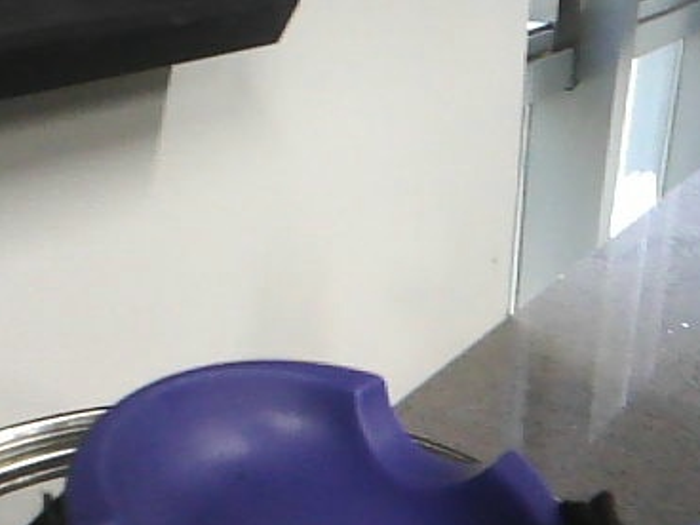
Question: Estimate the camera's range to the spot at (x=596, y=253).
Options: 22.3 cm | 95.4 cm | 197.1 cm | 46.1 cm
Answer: 95.4 cm

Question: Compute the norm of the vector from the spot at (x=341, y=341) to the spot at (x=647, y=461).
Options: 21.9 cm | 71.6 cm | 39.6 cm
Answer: 21.9 cm

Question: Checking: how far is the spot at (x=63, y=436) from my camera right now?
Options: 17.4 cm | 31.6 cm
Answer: 17.4 cm

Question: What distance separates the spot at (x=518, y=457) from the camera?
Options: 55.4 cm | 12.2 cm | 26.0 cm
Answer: 12.2 cm

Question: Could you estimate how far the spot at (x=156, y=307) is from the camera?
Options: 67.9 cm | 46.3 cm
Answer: 46.3 cm

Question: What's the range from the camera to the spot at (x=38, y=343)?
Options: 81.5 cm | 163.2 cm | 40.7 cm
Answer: 40.7 cm

